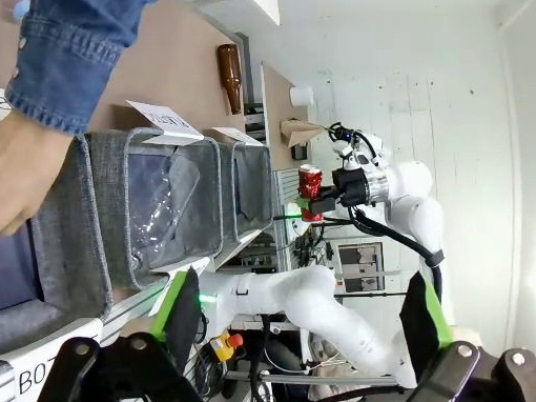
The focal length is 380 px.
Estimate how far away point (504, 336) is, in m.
3.08
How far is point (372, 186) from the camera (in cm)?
85.1
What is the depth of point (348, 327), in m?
0.90
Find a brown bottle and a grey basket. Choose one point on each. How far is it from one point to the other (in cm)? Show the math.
Brown bottle: at (227, 52), depth ≈ 97.9 cm
Grey basket: at (199, 232), depth ≈ 74.0 cm
Offset across the image ≈ 45.5 cm
Depth offset = 97.9 - 74.0 = 23.9 cm
Distance = sqrt(offset across the image^2 + depth offset^2) = sqrt(45.5^2 + 23.9^2) = 51.4 cm
